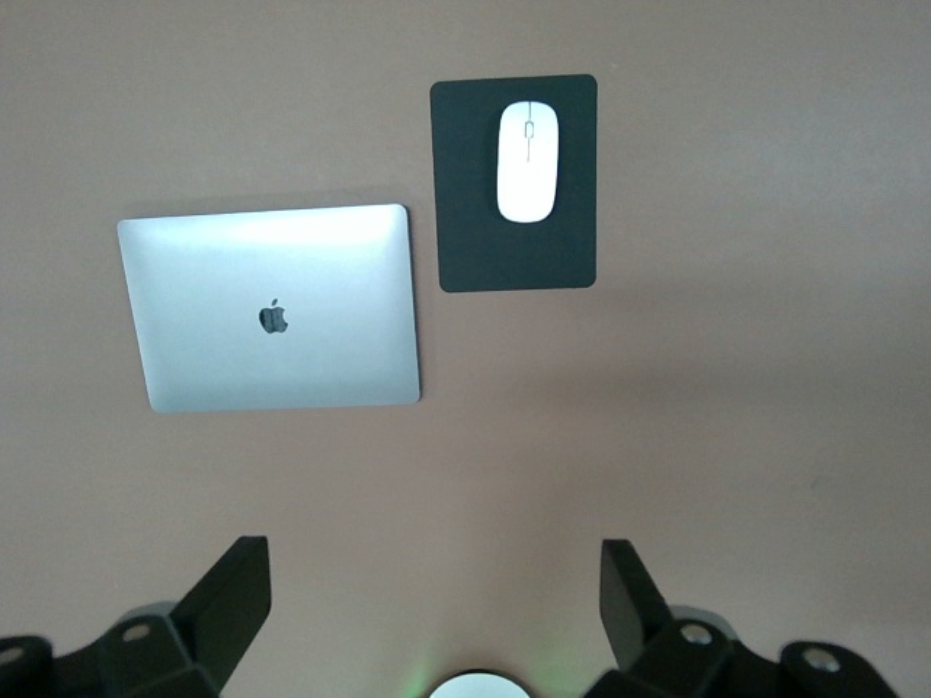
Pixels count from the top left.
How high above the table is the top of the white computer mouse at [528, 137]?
~2.3 cm
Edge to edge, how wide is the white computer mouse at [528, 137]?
~5.9 cm
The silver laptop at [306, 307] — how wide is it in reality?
~21.1 cm
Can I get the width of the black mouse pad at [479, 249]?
~16.2 cm
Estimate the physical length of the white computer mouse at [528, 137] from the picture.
~11.3 cm
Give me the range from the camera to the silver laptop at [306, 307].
~60.1 cm
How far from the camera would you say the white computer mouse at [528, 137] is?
~54.3 cm
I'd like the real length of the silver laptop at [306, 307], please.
~30.4 cm
